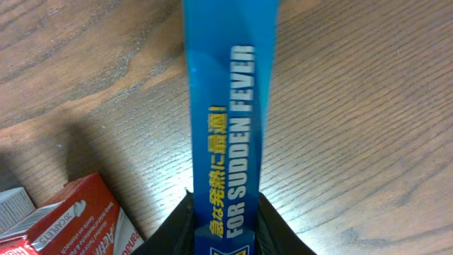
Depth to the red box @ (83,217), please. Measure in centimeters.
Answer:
14.6 cm
